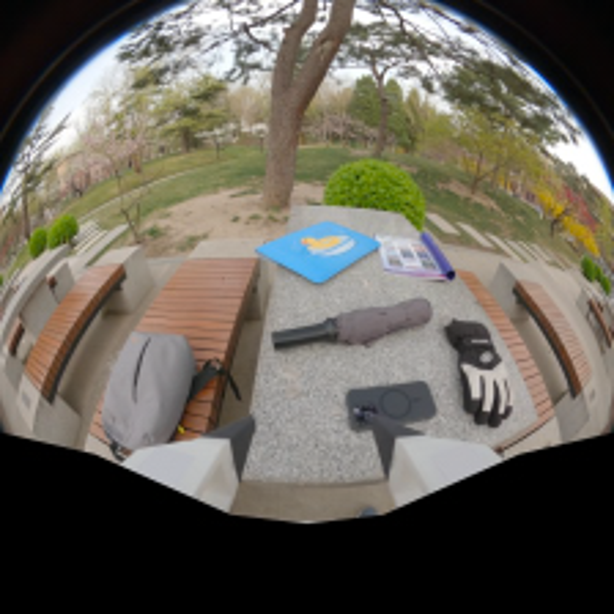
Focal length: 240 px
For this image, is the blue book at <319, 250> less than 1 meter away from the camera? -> Yes
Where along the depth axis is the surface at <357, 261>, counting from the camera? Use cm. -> 70.3 centimeters
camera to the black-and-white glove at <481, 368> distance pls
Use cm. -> 36.1 centimeters
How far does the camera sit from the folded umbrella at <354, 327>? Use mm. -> 438 millimeters
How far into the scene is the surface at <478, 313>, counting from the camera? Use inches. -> 20.9 inches
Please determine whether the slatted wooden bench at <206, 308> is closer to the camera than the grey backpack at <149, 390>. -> No
